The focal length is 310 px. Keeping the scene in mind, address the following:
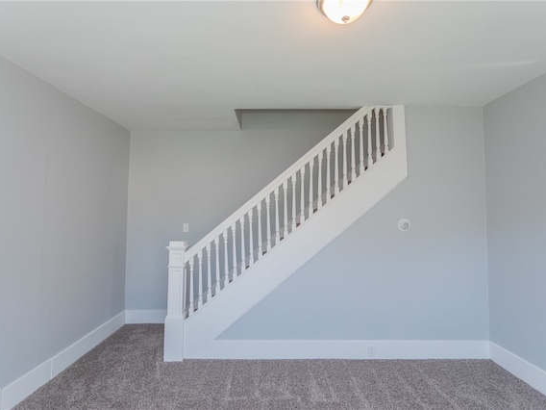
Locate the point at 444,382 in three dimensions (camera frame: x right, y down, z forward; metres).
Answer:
(1.40, 1.44, 2.55)

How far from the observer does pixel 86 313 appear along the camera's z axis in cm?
312

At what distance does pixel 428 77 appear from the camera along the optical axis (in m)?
2.44

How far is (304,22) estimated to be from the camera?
175cm

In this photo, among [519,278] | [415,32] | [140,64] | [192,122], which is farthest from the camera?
[192,122]

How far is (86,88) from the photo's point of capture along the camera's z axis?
2650 mm

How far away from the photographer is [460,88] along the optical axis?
2638mm

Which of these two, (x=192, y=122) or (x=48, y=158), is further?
(x=192, y=122)

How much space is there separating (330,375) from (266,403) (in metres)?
0.67

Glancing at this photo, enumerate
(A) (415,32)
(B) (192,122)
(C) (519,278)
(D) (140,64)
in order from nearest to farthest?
(A) (415,32)
(D) (140,64)
(C) (519,278)
(B) (192,122)

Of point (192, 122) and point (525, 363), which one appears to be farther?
point (192, 122)

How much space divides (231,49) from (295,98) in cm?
98

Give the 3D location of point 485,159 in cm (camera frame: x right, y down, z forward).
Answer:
(208, -45, 305)

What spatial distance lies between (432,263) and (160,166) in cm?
332

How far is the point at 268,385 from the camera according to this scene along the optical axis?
2.51 meters

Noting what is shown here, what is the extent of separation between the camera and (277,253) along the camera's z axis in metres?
3.03

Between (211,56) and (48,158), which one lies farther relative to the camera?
(48,158)

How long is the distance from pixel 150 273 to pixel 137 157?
4.91ft

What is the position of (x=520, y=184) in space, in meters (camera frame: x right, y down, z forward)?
(2.09, -0.17, 2.64)

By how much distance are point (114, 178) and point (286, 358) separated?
2747 millimetres

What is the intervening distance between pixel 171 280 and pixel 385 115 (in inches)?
105

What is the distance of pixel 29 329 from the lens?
2.38 meters

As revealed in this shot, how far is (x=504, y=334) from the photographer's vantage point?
2.82m
